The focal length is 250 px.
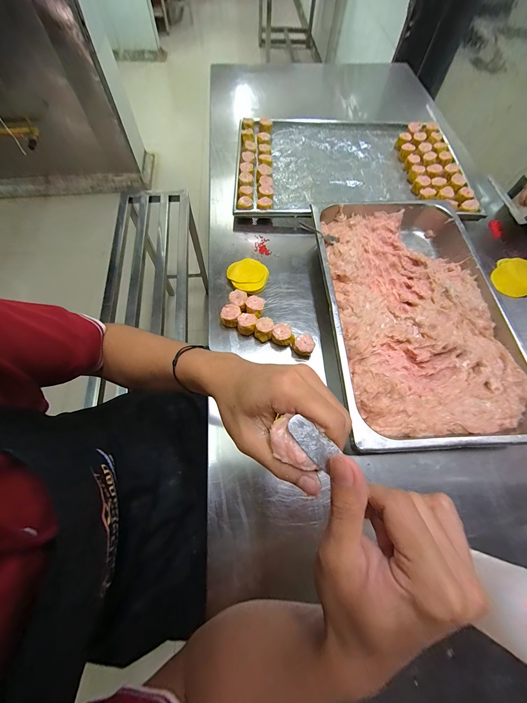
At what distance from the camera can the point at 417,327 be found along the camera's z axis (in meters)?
0.48

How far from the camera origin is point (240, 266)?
55.4cm

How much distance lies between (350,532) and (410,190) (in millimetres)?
852

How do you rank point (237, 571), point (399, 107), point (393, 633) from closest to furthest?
point (393, 633) → point (237, 571) → point (399, 107)

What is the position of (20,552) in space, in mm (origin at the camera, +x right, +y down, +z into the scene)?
(-155, 128, 162)

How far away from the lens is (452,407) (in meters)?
0.40

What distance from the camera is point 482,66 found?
140.1cm

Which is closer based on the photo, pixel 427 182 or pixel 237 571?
pixel 237 571

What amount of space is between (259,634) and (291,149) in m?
1.02

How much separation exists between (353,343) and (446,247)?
1.217ft

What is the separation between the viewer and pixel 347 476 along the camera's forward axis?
0.15 metres

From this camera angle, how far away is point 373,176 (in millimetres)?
724

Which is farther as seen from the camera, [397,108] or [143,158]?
[143,158]

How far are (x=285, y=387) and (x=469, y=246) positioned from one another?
23.41 inches

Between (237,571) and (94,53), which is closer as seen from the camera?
(237,571)

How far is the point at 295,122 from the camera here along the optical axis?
2.577 feet

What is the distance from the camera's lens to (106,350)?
1.008 feet

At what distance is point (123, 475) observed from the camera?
13.66 inches

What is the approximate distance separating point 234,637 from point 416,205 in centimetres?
79.6

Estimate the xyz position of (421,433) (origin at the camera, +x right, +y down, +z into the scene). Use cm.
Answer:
(23.9, 12.3, 38.3)

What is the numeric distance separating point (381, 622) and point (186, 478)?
14.37 inches

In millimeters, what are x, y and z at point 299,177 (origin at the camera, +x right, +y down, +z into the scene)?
(102, -490, 715)

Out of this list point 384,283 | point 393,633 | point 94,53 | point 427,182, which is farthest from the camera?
point 94,53
